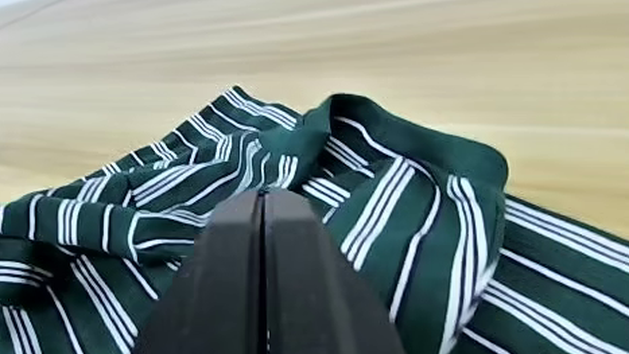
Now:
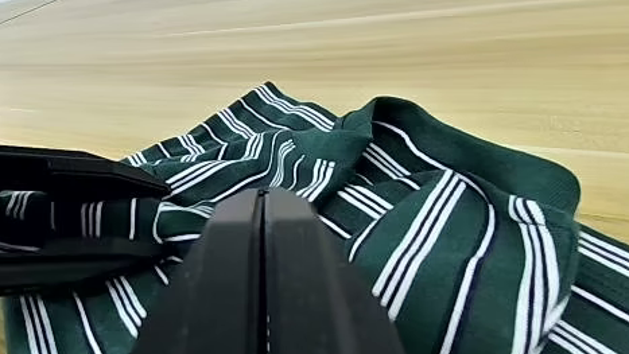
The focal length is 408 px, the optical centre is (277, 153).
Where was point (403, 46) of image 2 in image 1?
[384, 36]
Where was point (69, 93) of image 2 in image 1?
[67, 92]
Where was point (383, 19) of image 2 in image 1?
[367, 9]
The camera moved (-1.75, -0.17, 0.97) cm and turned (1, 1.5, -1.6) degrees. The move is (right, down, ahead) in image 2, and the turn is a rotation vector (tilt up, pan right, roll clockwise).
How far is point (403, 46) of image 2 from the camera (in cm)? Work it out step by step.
Match in image 1: (384, 36)
Lens distortion: small
Corrected for the turn = (384, 36) rotated by (-1, -1.5, 1.6) degrees = (375, 47)
Parallax in x = 375 - 403 = -28 px
Pixels from centre = 375 - 277 = 98 px
Depth = (focal length * move right - pixels from centre * move ahead) / parallax = (408 * (-1.75) - 98 * 0.97) / (-28) = (-714 - 95.06) / (-28) = -809.06 / (-28) = 28.9 cm
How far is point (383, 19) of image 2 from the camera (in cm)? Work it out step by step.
Match in image 1: (367, 9)
Lens distortion: small
Corrected for the turn = (367, 9) rotated by (-1, -1.5, 1.6) degrees = (359, 20)
Parallax in x = 359 - 383 = -24 px
Pixels from centre = 359 - 277 = 82 px
Depth = (focal length * move right - pixels from centre * move ahead) / parallax = (408 * (-1.75) - 82 * 0.97) / (-24) = (-714 - 79.54) / (-24) = -793.54 / (-24) = 33.1 cm
